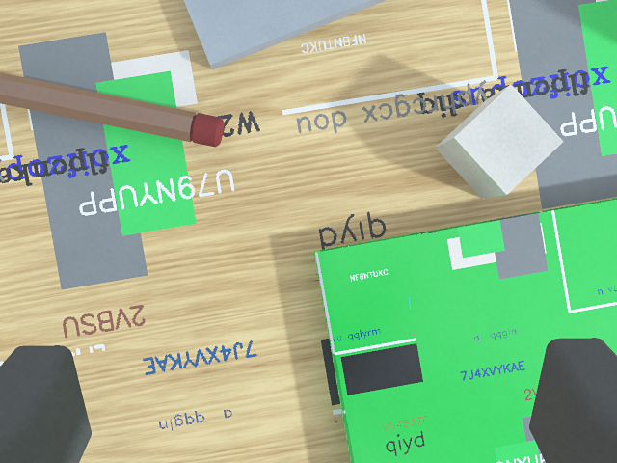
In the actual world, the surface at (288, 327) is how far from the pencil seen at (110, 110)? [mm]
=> 95
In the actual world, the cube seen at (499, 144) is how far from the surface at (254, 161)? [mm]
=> 81
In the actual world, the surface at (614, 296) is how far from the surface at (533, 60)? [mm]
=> 86
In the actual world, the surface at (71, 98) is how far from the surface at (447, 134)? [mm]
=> 128
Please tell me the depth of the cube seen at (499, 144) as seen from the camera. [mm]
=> 176
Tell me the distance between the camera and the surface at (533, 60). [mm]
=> 200
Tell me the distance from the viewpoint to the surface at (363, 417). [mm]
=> 191
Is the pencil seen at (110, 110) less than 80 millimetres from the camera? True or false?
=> False.
